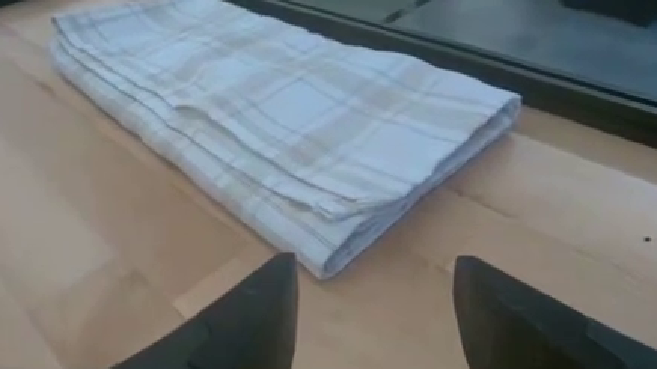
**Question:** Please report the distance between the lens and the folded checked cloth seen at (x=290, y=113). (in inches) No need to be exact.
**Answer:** The folded checked cloth seen at (x=290, y=113) sits about 12 inches away.

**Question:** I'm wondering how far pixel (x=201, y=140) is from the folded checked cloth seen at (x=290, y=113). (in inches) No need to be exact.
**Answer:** They're about 2 inches apart.

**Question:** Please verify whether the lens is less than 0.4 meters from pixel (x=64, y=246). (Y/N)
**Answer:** Y

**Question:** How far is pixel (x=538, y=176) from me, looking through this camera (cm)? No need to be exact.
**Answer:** Roughly 26 centimeters.

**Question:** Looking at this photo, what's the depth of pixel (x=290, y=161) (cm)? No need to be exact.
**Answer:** 26 centimeters.

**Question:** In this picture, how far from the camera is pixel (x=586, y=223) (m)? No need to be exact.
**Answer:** 0.23 meters, roughly.

